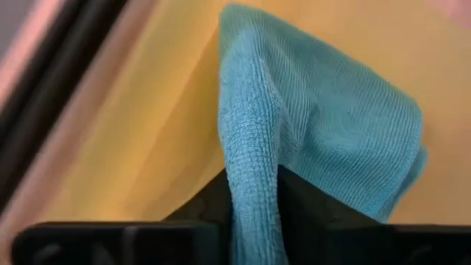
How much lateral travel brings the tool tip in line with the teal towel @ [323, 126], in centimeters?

Right: 3.9 cm

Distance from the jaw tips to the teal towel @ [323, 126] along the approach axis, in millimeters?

32 mm

